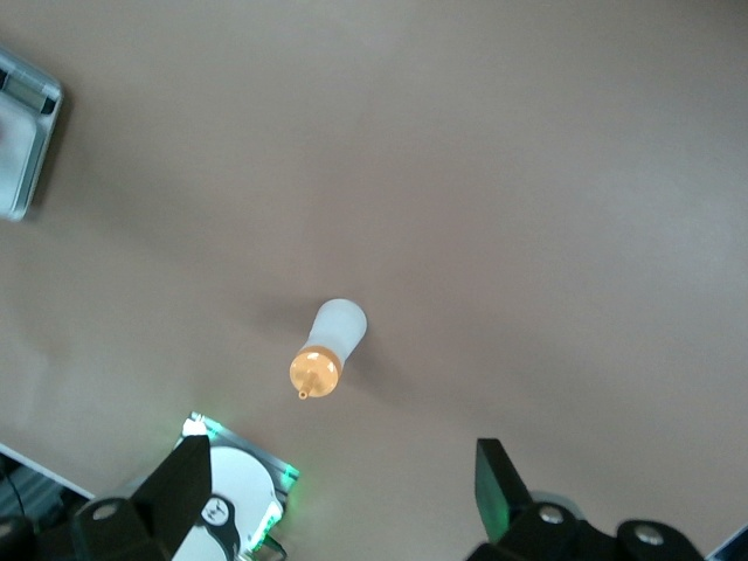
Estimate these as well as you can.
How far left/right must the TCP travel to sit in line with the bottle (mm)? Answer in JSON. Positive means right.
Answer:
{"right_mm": -31}
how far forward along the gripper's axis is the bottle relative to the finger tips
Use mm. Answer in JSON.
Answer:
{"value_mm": 391}
